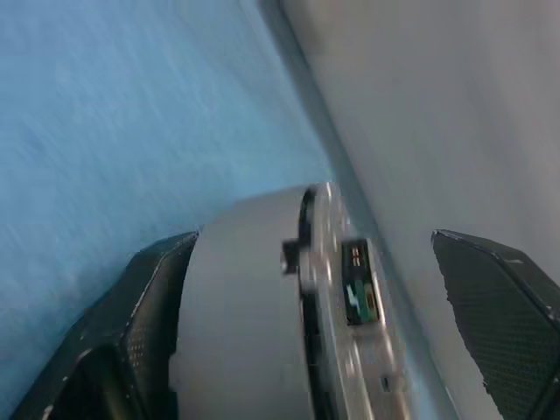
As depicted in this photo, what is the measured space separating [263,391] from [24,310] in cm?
5.0

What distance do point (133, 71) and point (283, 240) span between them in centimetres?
9.0

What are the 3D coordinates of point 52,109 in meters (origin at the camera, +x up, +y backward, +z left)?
(0.027, -0.088, 0.060)

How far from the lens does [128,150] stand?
0.347 ft

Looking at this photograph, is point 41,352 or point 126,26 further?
point 126,26

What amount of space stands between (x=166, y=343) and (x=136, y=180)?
0.178ft

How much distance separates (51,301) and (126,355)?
0.083ft

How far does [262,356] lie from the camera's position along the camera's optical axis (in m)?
0.064

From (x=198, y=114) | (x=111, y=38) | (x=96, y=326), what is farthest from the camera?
(x=198, y=114)

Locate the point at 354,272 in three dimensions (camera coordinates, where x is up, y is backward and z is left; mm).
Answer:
(-15, -85, -18)

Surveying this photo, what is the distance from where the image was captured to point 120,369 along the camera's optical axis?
0.197 feet

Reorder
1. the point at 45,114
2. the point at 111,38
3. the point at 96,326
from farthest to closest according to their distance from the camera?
1. the point at 111,38
2. the point at 45,114
3. the point at 96,326

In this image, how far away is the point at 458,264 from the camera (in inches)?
3.57

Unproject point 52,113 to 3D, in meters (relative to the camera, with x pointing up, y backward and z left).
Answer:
(0.026, -0.088, 0.060)

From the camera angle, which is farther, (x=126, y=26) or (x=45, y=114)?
(x=126, y=26)

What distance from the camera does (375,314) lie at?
80 mm

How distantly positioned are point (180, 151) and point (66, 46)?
47 millimetres

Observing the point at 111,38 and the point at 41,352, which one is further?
the point at 111,38

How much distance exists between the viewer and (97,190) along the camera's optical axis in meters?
0.091

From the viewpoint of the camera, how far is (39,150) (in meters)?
0.081

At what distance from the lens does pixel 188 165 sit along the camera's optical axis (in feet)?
0.428

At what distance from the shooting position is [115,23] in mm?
123
